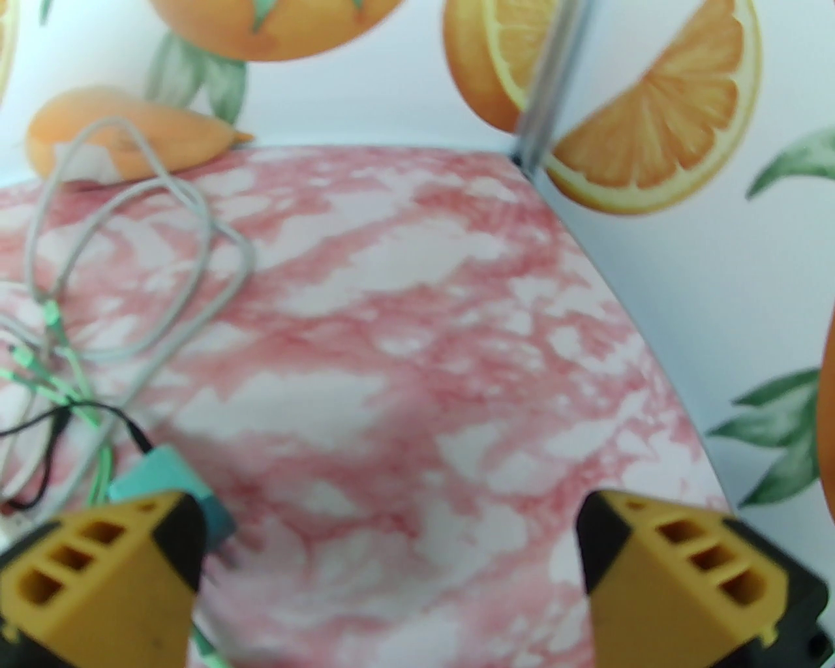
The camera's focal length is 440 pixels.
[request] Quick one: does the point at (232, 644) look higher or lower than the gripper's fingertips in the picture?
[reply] lower
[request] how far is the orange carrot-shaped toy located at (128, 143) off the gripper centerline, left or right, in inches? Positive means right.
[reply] -8
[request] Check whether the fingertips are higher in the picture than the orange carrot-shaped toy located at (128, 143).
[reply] no
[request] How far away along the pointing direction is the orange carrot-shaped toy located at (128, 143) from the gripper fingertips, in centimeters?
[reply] 24
